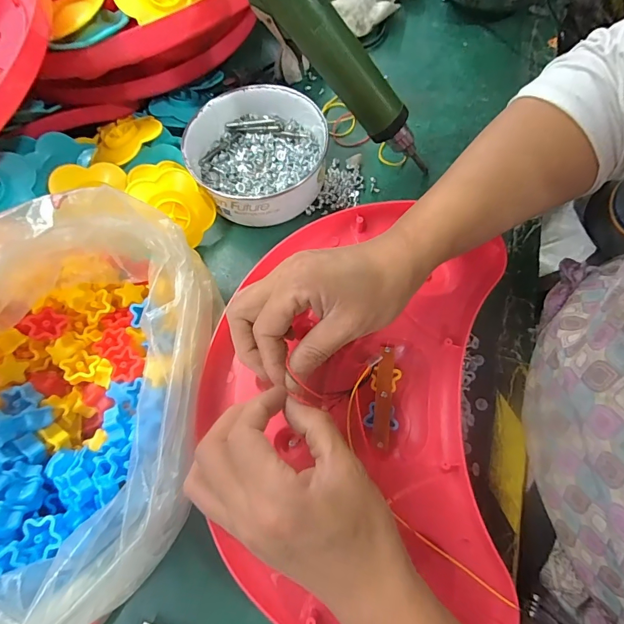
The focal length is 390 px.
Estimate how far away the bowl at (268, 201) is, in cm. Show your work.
Edge pixels: (181, 150), (327, 150)
Real size: about 15.2 cm
Apparent size = 327 - 181 = 146 px
Distance from the camera = focal length * real size / apparent size = 390 * 15.2 / 146 = 40.6 cm
